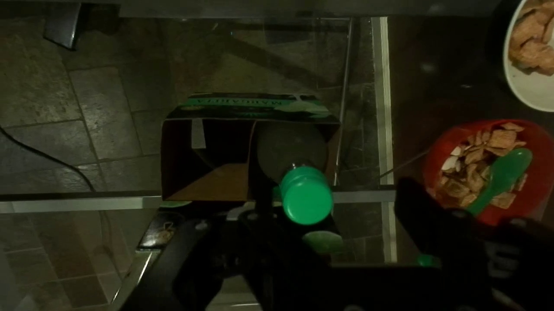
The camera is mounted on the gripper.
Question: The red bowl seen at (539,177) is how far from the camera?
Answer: Roughly 31.6cm.

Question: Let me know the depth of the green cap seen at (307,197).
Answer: Around 15.9cm.

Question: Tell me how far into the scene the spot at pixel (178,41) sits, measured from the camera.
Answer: About 100.3cm.

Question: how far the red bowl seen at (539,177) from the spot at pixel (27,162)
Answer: Somewhere around 138.9cm.

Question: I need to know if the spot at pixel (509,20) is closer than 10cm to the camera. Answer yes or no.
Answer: No

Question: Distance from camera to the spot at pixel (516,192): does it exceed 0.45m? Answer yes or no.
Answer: No

